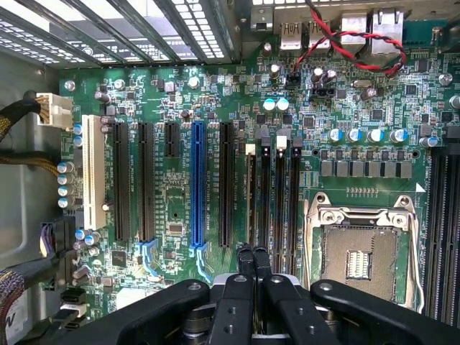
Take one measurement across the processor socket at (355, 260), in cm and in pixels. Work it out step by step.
Real span: about 5.0 cm
Edge pixels: (322, 258), (394, 263)
Span in pixels = sqrt((394 - 322)^2 + (263 - 258)^2) = 72 px
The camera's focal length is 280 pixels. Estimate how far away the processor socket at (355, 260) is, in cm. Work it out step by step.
Depth = focal length * real span / span in pixels = 280 * 5.0 / 72 = 19.4 cm
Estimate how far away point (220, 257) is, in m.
0.216
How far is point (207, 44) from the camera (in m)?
0.169
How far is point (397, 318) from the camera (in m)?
0.082
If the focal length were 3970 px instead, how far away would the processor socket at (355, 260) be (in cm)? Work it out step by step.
Depth = focal length * real span / span in pixels = 3970 * 5.0 / 72 = 275.7 cm
